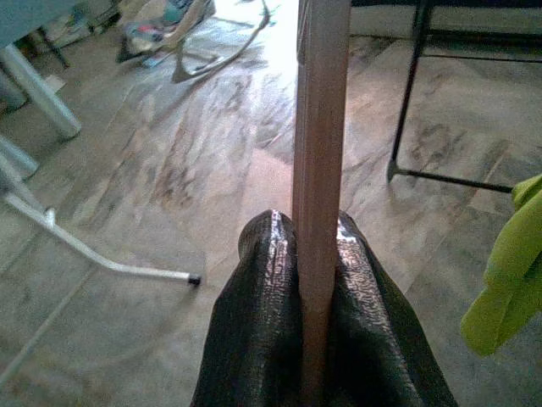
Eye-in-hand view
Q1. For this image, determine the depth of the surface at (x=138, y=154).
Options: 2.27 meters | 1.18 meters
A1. 1.18 meters

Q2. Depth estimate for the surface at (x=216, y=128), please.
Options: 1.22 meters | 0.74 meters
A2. 1.22 meters

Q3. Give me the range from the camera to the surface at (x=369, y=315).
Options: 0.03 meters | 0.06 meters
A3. 0.06 meters

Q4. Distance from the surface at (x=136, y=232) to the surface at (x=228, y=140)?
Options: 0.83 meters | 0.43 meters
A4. 0.43 meters

